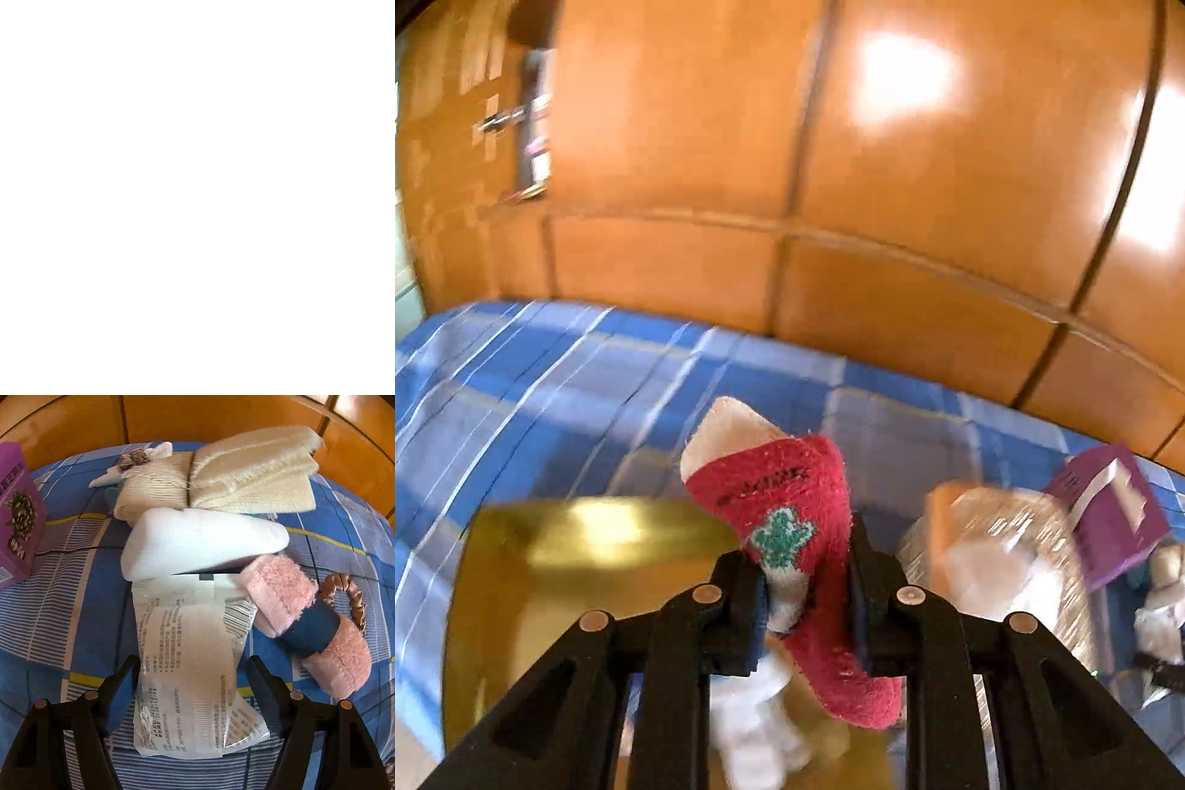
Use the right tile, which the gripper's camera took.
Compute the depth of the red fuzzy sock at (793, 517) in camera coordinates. The red fuzzy sock at (793, 517) sits about 9.0 cm away.
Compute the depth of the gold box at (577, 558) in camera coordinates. The gold box at (577, 558) sits about 24.2 cm away.
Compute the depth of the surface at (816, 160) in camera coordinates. The surface at (816, 160) sits about 35.6 cm away.
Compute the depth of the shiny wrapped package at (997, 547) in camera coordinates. The shiny wrapped package at (997, 547) sits about 17.3 cm away.
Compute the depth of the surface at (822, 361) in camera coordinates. The surface at (822, 361) sits about 47.9 cm away.
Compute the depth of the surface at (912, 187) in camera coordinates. The surface at (912, 187) sits about 35.2 cm away.
